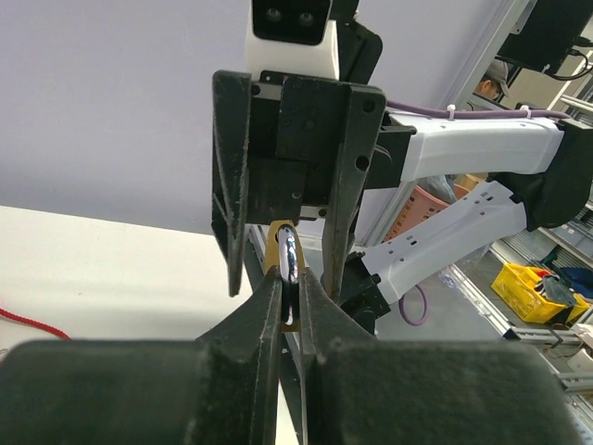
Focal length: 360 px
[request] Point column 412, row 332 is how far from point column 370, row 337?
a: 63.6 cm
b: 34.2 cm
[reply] a
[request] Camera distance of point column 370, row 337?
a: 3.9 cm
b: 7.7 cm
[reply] b
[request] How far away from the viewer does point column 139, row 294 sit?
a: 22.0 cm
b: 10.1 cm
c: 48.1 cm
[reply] c
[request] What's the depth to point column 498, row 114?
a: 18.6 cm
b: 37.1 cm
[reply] b
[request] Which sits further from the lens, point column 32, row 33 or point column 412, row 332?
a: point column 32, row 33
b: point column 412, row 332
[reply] b
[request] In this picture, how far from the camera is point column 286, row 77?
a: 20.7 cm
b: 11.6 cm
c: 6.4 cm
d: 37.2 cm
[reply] a
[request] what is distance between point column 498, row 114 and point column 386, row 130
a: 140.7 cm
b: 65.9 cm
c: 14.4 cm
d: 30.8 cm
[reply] c
